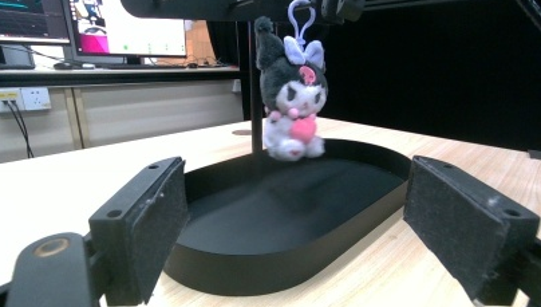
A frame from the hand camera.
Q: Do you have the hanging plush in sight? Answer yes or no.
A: Yes.
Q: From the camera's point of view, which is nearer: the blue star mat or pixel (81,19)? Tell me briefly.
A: I don't see the blue star mat anywhere in the frame.
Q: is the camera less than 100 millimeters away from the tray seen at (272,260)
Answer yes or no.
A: No.
